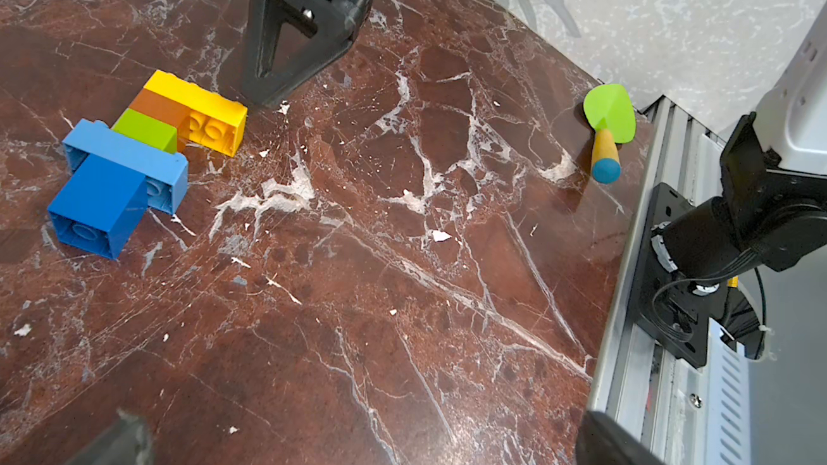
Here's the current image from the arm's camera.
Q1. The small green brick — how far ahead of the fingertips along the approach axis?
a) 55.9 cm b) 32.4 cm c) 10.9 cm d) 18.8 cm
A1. d) 18.8 cm

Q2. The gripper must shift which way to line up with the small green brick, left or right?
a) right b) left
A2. b) left

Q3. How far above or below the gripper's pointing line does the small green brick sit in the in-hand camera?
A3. up: 0.5 cm

